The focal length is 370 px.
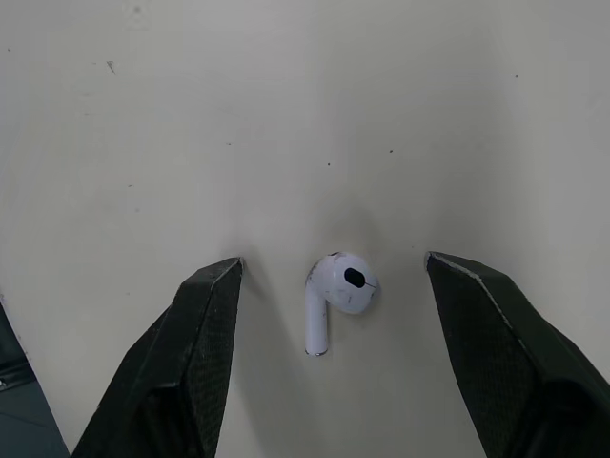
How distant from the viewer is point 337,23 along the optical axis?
94 millimetres

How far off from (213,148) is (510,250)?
0.09 m

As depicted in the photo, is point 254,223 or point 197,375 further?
point 254,223

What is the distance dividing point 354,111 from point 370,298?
5.1 cm

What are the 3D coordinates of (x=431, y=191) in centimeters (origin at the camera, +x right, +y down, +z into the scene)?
(3.5, -1.1, 10.3)

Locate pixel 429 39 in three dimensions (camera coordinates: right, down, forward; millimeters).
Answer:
(32, -49, 96)

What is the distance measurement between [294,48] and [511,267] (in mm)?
86

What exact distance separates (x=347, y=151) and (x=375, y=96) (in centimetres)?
1.6

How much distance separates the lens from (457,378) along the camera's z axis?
0.276 ft

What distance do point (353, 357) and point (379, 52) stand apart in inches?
3.33

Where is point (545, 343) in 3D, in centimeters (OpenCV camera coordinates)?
(4.0, 1.9, 6.2)

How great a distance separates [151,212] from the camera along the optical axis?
10.4 centimetres

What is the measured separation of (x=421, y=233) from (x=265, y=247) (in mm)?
44

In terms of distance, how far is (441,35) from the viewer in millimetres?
95

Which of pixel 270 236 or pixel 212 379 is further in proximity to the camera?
pixel 270 236

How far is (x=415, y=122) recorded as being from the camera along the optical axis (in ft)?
0.33

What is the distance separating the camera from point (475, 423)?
0.252 feet

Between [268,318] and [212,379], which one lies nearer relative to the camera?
[212,379]

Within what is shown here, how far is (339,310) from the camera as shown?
0.350 ft

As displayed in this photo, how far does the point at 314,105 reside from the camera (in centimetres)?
9.8

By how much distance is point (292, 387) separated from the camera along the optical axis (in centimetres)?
11.3
